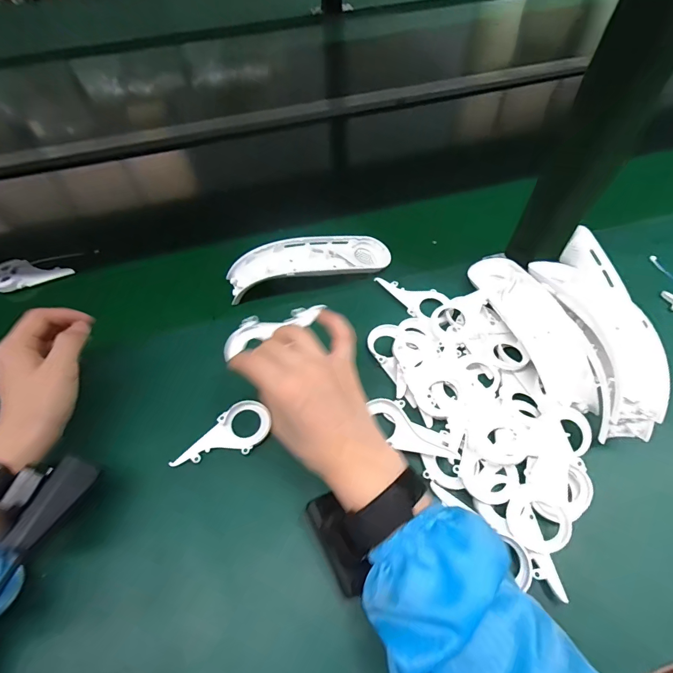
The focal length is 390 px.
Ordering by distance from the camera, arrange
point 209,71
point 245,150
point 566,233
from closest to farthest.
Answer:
point 566,233
point 245,150
point 209,71

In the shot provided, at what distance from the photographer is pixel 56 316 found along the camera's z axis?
349 millimetres

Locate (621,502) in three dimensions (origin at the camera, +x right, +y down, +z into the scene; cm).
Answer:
(24.2, 14.1, 33.1)

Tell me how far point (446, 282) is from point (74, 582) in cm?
45.5

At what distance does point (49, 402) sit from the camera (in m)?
0.314

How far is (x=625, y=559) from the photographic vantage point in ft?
1.019

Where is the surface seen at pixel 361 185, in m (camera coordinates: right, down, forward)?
(0.082, -0.488, 1.256)

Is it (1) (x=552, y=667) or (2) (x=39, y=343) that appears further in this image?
(2) (x=39, y=343)

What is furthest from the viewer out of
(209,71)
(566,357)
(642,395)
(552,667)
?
(209,71)

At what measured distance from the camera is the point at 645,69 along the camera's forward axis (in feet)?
0.981

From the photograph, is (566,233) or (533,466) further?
(566,233)

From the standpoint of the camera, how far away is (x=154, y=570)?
32.2cm

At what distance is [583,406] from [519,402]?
2.18 inches

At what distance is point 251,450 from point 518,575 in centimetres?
23.6

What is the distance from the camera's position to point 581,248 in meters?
0.427

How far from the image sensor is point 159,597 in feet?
1.019

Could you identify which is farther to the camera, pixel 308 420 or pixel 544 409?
pixel 544 409

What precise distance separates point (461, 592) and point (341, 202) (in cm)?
121.4

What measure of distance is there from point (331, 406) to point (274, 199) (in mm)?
1020

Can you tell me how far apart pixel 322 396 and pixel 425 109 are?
42.48 inches

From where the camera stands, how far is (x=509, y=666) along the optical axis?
0.214m

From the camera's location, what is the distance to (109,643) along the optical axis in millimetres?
293

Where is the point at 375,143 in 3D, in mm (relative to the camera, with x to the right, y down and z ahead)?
(119, -594, 1198)
